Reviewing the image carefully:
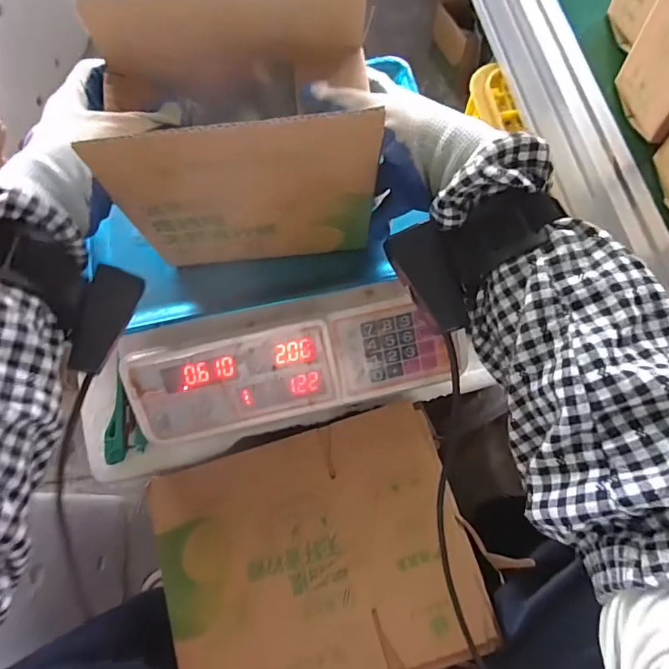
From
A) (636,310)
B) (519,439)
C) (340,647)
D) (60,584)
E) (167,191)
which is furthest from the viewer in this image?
(60,584)

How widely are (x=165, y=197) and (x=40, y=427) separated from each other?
0.549ft

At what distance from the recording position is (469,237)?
0.929ft

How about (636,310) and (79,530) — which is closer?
(636,310)

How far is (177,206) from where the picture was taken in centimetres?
33.8

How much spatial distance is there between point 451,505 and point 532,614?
106mm

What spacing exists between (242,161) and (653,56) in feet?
1.434

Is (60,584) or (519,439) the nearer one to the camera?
(519,439)

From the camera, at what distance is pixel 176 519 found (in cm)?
43.8

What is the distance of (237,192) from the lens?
32.8 cm

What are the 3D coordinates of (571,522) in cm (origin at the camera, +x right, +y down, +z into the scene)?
(11.1, 8.8, 21.8)

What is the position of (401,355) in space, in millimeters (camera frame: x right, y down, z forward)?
(65, 21, 461)

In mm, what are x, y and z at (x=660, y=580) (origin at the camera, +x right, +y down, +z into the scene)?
(138, 104, 196)

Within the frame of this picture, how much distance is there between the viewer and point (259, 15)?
0.315 meters

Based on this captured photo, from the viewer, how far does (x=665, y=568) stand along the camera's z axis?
197 millimetres

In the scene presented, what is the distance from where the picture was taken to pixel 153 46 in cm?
32.2

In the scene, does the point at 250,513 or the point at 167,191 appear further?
the point at 250,513

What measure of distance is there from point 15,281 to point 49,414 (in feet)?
0.243

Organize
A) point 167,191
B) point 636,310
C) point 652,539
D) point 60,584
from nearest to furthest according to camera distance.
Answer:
point 652,539 < point 636,310 < point 167,191 < point 60,584

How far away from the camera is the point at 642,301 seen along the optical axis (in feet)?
0.790

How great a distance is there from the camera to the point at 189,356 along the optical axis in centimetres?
43.5

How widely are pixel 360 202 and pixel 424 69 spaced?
93.0 centimetres

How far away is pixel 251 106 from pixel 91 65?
110 millimetres
